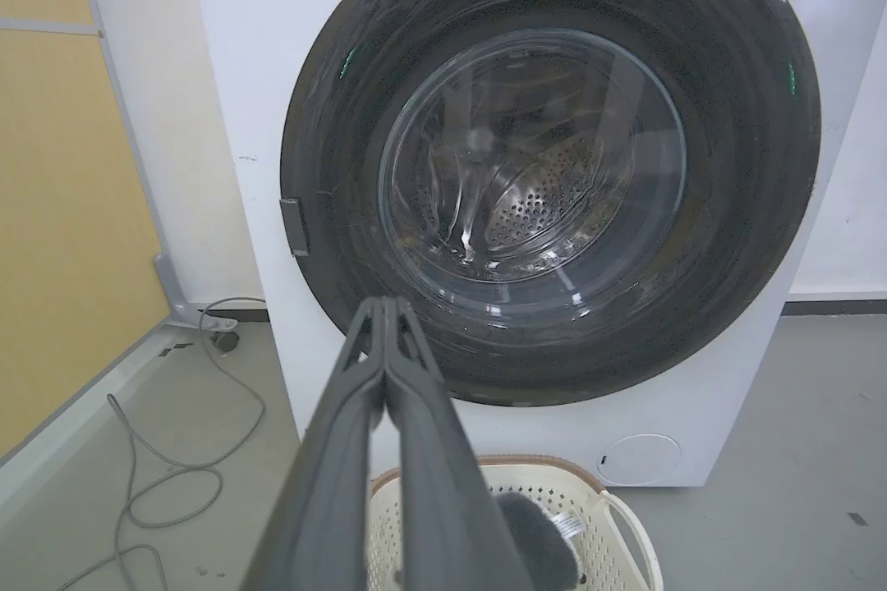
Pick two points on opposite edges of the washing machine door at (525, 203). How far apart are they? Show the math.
Actual size ≈ 49.0 cm
Edges: (280, 203), (807, 203)
Size in the image = 807 - 280 = 527 px
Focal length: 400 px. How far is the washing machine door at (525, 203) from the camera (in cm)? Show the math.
Depth = focal length * actual size / size in the image = 400 * 49.0 / 527 = 37.2 cm
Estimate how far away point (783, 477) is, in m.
0.61
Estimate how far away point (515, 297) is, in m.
0.51
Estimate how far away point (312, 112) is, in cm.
37.0
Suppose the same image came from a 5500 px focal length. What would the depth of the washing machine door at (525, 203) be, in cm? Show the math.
Depth = focal length * actual size / size in the image = 5500 * 49.0 / 527 = 511.4 cm
